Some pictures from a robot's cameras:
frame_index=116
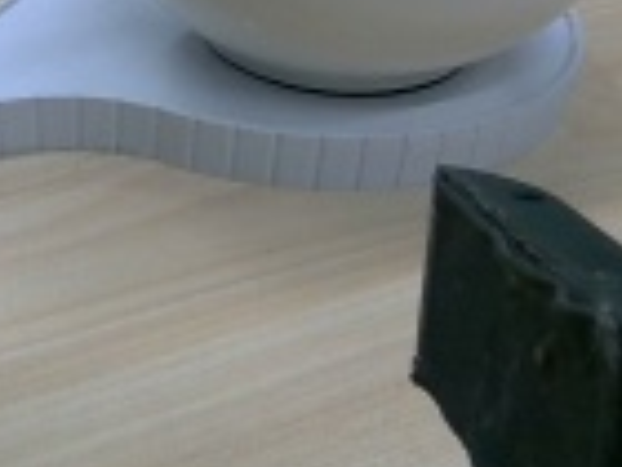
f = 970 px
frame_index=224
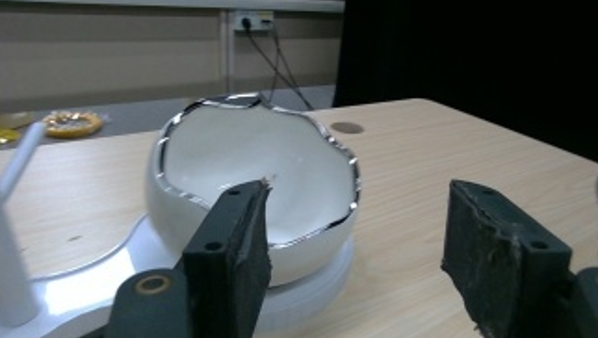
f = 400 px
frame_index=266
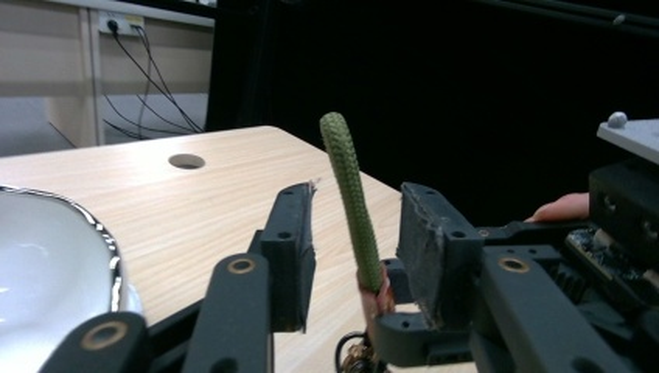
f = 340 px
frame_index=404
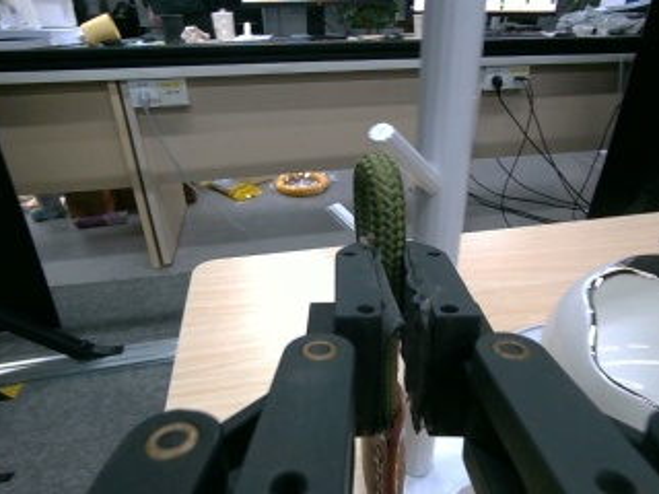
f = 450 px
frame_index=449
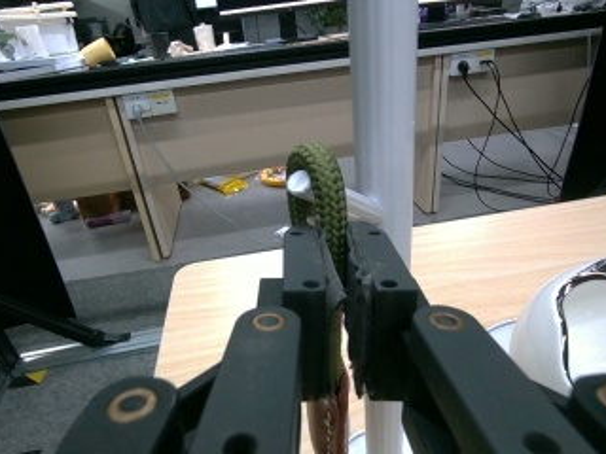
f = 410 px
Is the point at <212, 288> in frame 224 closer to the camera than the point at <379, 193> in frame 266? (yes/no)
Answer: Yes
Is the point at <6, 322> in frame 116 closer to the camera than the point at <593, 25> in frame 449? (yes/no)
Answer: Yes
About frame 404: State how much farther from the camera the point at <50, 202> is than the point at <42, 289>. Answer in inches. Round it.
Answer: About 34 inches
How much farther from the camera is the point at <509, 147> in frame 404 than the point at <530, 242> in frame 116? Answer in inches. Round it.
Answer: 62 inches
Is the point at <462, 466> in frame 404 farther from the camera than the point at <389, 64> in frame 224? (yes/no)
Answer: No
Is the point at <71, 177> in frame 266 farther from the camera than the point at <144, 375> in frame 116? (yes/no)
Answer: Yes
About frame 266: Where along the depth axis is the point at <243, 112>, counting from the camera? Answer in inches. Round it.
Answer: About 55 inches
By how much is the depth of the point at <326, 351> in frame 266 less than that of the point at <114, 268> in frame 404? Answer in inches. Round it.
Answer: 57 inches
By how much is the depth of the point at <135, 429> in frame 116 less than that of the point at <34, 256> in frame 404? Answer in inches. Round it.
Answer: 38 inches
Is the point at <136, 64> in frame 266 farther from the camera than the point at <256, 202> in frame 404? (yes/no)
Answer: No
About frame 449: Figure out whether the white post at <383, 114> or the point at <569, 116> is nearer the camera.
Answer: The white post at <383, 114>
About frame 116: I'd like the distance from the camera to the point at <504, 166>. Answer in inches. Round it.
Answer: About 10 inches
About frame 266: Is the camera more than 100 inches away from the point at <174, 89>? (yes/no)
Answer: No
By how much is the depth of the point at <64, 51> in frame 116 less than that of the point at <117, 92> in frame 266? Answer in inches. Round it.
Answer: 48 inches
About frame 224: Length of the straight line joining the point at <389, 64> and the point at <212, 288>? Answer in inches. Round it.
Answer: About 57 inches
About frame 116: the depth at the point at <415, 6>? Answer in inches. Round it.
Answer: About 8 inches
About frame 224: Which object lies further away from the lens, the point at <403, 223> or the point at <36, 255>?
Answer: The point at <403, 223>
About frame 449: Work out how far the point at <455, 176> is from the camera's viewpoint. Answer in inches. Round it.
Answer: About 79 inches
